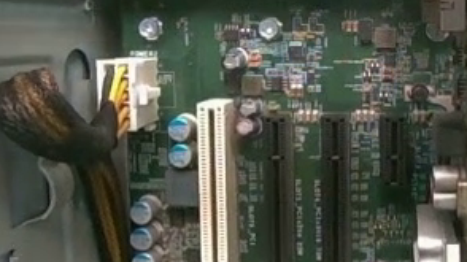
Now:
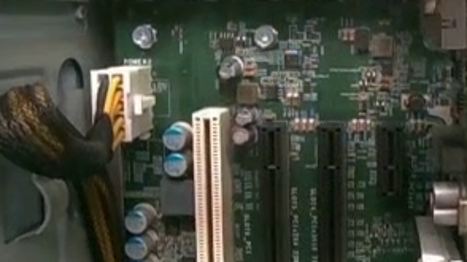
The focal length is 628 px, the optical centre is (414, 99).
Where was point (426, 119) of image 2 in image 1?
[428, 109]
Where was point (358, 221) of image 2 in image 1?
[362, 212]
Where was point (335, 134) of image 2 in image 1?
[339, 124]
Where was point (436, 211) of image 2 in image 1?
[435, 196]
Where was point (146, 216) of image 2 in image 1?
[151, 207]
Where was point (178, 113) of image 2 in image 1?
[183, 105]
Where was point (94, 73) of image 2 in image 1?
[100, 63]
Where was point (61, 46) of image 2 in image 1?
[68, 36]
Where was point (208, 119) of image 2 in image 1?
[213, 110]
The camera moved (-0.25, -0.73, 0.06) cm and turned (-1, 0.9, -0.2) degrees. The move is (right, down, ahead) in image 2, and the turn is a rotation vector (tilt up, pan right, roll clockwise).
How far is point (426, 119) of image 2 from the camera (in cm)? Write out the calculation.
In image 1: (428, 109)
Lens distortion: small
With the camera's turn undone = (428, 109) rotated by (1, -0.9, 0.2) degrees = (418, 98)
Shift in y = 98 - 119 = -21 px
Pixels from centre = 98 - 99 = -1 px
Depth = (focal length * move down - pixels from centre * move ahead) / shift = (628 * (-0.73) - (-1) * 0.06) / (-21) = (-458.44 - (-0.06)) / (-21) = -458.38 / (-21) = 21.8 cm
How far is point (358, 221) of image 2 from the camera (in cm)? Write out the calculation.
In image 1: (362, 212)
Lens distortion: small
With the camera's turn undone = (362, 212) rotated by (1, -0.9, 0.2) degrees = (352, 201)
Shift in y = 201 - 221 = -20 px
Pixels from centre = 201 - 99 = 102 px
Depth = (focal length * move down - pixels from centre * move ahead) / shift = (628 * (-0.73) - 102 * 0.06) / (-20) = (-458.44 - 6.12) / (-20) = -464.56 / (-20) = 23.2 cm
